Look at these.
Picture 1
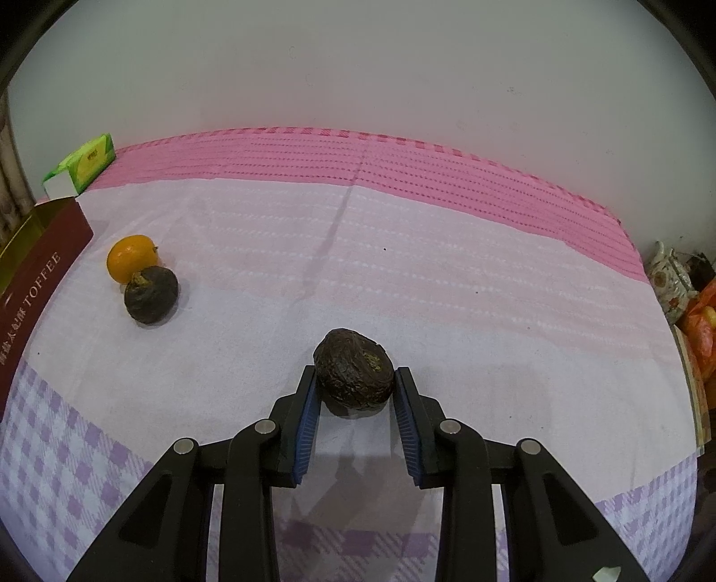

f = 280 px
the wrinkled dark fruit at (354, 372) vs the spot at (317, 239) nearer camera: wrinkled dark fruit at (354, 372)
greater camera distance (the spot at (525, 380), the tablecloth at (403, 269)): tablecloth at (403, 269)
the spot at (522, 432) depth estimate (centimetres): 11.8
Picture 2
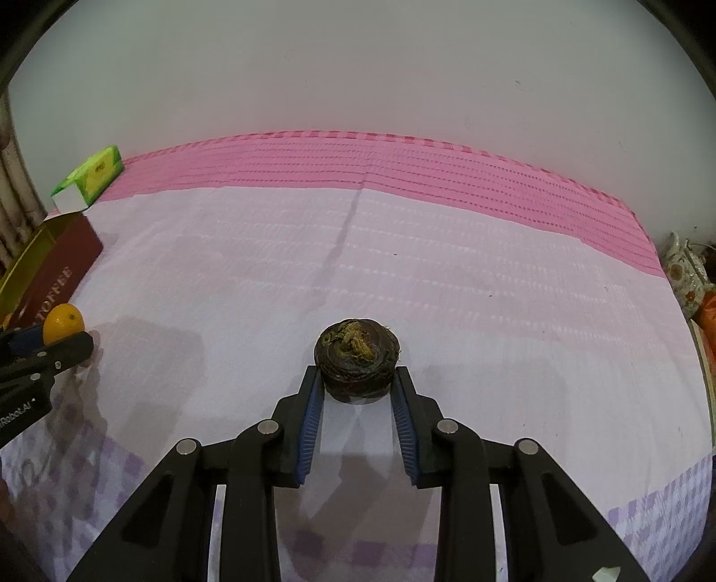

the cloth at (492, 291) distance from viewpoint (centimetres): 17.0
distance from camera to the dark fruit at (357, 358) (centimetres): 11.1
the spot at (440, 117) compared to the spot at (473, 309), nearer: spot at (473, 309)
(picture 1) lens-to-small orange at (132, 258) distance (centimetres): 13.1
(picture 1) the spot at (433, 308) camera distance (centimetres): 16.4
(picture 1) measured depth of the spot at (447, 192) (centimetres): 25.4
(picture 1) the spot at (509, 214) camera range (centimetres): 24.6
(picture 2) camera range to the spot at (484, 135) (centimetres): 29.6
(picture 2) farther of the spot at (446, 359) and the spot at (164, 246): spot at (164, 246)
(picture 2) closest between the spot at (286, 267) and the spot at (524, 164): spot at (286, 267)
